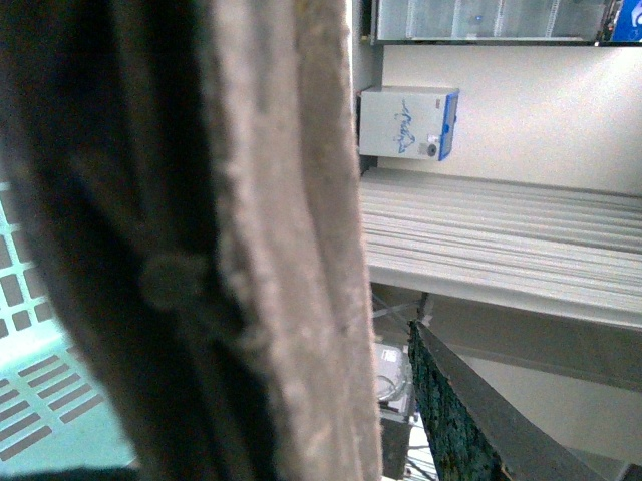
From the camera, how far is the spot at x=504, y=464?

roughly 0.058 meters

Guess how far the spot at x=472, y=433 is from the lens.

roughly 0.065 meters

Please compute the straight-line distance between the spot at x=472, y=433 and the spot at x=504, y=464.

roughly 0.008 meters

